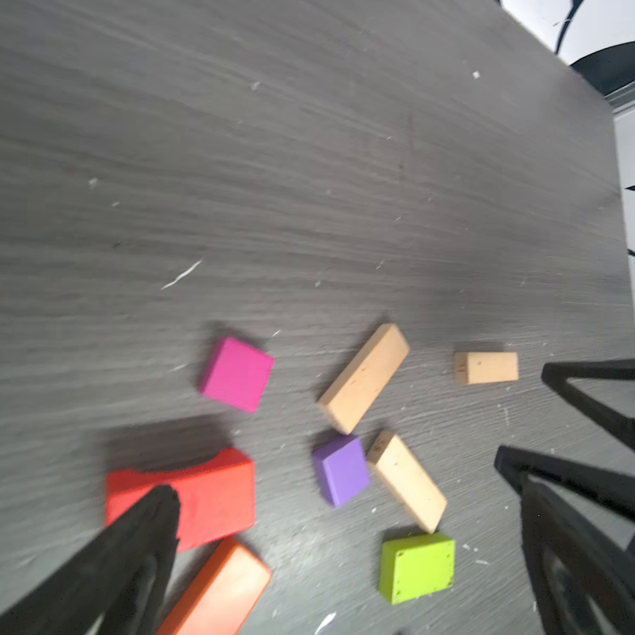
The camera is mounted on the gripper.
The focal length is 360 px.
Edge to edge, the magenta cube at (x=235, y=378) spans 3 cm.
Depth-wise, of the purple cube at (x=341, y=470) and the red block at (x=214, y=488), the nearer is the red block.
Side to side, the width of the purple cube at (x=341, y=470) is about 3 cm.
A string stretched from the lime green block at (x=419, y=559) to the purple cube at (x=341, y=470) would measure 9 cm.
The distance between the camera and the magenta cube at (x=235, y=378) comes out to 19 cm.
